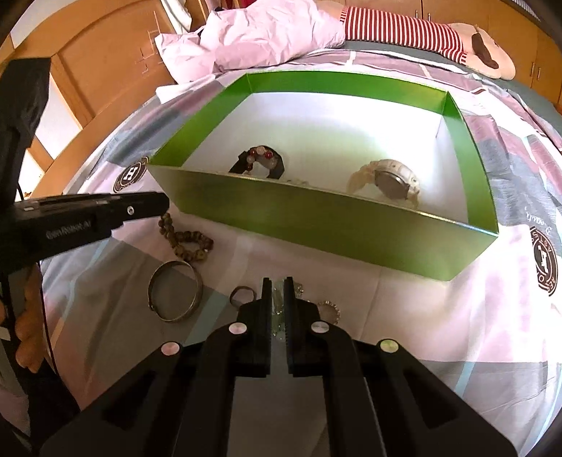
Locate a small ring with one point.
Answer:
[241,295]

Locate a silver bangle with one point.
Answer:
(175, 296)

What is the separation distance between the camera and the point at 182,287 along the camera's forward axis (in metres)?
0.18

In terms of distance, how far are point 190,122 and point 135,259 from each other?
162 millimetres

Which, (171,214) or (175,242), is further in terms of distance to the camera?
(171,214)

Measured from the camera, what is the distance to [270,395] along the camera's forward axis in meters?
0.12

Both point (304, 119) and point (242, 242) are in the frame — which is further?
point (304, 119)

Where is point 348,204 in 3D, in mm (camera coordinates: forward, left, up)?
(117, -36, 13)

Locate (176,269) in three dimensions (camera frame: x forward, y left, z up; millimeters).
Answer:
(192, 98, -38)

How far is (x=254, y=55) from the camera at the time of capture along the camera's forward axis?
0.43 meters

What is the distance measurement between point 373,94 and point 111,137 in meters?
0.57

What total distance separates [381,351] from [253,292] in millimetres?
119

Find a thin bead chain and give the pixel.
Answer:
[329, 307]

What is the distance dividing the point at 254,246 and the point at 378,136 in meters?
0.20

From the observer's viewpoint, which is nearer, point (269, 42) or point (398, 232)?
point (398, 232)

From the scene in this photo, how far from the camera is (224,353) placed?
6.4 cm

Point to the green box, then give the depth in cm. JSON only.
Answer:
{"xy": [318, 223], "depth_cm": 14.5}

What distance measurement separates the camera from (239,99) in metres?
0.27

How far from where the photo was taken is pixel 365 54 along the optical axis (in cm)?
45.6

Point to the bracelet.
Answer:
(190, 241)

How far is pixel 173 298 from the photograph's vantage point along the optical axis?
0.18 meters

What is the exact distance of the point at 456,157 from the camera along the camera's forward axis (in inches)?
6.23
